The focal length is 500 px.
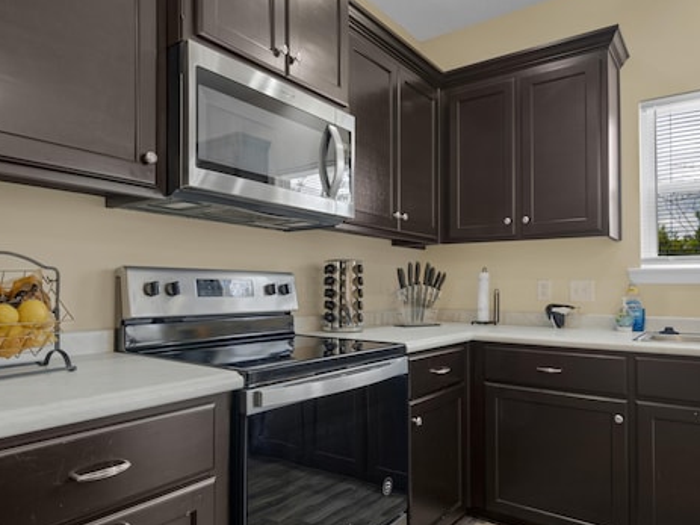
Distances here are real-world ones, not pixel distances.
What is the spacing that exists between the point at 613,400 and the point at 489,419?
552 millimetres

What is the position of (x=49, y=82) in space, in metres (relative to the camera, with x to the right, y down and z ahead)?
(-0.72, -0.43, 1.24)

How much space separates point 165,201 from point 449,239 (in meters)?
1.72

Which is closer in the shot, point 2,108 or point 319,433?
point 2,108

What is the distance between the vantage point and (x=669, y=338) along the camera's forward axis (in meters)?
2.32

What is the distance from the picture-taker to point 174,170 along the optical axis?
1.47 meters

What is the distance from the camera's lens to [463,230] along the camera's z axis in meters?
2.81

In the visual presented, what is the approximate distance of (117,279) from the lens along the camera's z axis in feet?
5.55

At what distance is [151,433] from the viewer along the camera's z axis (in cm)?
108

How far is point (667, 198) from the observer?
2580 millimetres

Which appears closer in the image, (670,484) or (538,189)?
(670,484)

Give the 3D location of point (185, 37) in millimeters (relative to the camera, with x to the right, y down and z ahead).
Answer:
(-473, -647, 1489)

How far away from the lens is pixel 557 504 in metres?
2.11

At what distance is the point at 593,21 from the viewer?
2.80 metres

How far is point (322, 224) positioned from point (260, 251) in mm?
331

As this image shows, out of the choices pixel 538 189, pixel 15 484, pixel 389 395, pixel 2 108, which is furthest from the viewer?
pixel 538 189

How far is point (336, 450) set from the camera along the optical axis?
61.4 inches

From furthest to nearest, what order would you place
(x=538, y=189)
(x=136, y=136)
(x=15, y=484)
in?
(x=538, y=189)
(x=136, y=136)
(x=15, y=484)

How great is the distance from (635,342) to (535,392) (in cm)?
46

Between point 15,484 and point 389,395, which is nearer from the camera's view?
point 15,484

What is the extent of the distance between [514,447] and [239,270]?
4.81 feet

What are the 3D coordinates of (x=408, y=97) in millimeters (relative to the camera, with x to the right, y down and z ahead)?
(311, -857, 2641)

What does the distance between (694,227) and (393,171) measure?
61.4 inches
